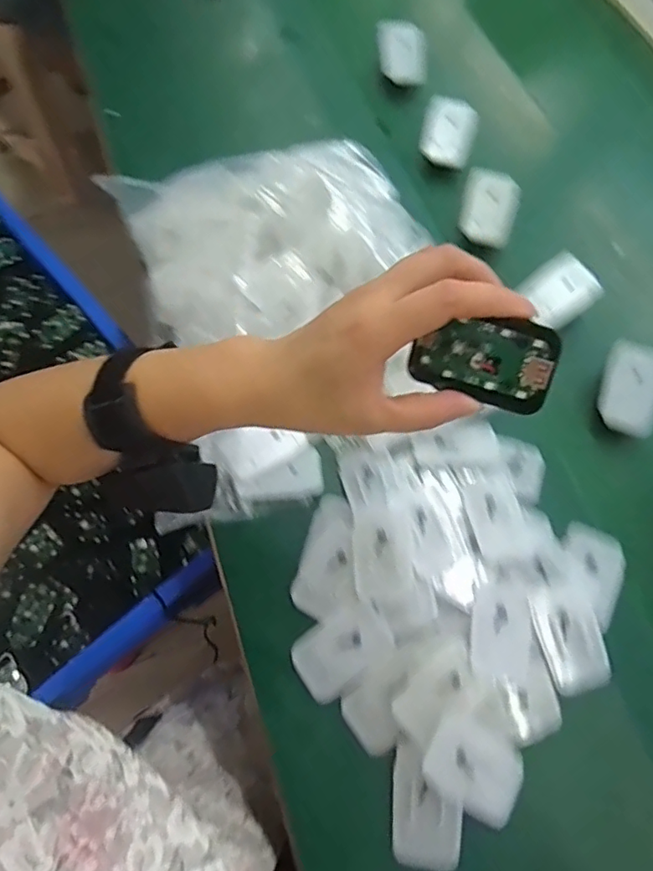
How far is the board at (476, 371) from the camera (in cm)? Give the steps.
Endpoints: (413, 341), (551, 384)
Actual size ~ 7.0 cm
Size in pixels = sqrt((551 - 413)**2 + (384 - 341)**2) = 145 px
Focal length ~ 570 px
Distance = focal length * actual size / size in pixels = 570 * 7.0 / 145 = 27.5 cm
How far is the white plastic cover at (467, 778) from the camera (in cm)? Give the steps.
Endpoints: (431, 741), (518, 795)
Actual size ~ 6.9 cm
Size in pixels = sqrt((518 - 431)**2 + (795 - 741)**2) = 102 px
Distance = focal length * actual size / size in pixels = 570 * 6.9 / 102 = 38.6 cm
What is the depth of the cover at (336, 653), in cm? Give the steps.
Endpoints: (303, 683), (378, 615)
Actual size ~ 7.5 cm
Size in pixels = sqrt((378 - 303)**2 + (683 - 615)**2) = 101 px
Distance = focal length * actual size / size in pixels = 570 * 7.5 / 101 = 42.3 cm
